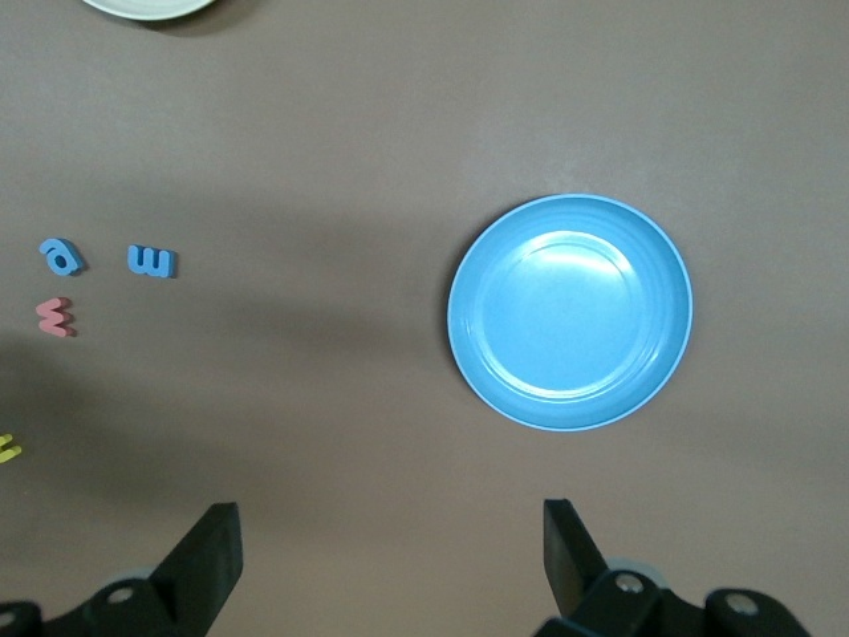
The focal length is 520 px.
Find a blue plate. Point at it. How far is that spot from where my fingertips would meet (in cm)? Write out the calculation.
Where the fingertips would meet: at (393, 507), depth ~ 16.4 cm
Blue plate: at (571, 301), depth ~ 43.2 cm
Ahead = object depth - fingertip depth = 43.2 - 16.4 = 26.8 cm
Right of the fingertips ~ 13.2 cm
Down from the fingertips ~ -7.5 cm
Distance = sqrt(ahead**2 + right**2 + down**2) = sqrt(26.8**2 + 13.2**2 + (-7.5)**2) = 30.8 cm
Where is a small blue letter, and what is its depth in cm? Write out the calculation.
Location: (66, 262)
Edges: (50, 239), (72, 273)
Apparent size = sqrt((72 - 50)**2 + (273 - 239)**2) = 40 px
Real size ~ 3.4 cm
Distance from the camera = focal length * real size / apparent size = 520 * 3.4 / 40 = 44.2 cm
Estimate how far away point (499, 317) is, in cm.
43.7
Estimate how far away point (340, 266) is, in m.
0.44
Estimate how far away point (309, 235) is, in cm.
43.7
